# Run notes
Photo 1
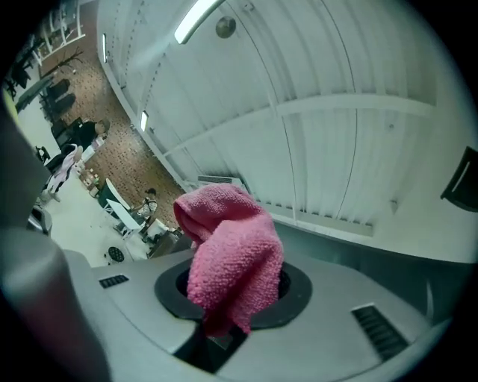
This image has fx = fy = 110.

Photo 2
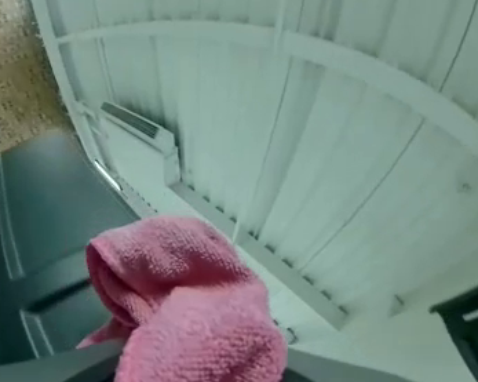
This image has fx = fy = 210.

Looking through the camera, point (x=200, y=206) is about 93 inches away.
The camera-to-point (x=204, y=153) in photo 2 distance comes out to 80 inches.
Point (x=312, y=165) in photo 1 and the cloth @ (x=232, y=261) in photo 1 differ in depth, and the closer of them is the cloth @ (x=232, y=261) in photo 1.
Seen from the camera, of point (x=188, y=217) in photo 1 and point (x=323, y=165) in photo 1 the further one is point (x=323, y=165) in photo 1.
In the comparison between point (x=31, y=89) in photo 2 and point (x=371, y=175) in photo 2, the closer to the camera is point (x=371, y=175) in photo 2.
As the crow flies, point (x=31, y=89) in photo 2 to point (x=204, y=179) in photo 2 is 143 inches.
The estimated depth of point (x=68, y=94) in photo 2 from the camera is 119 inches.
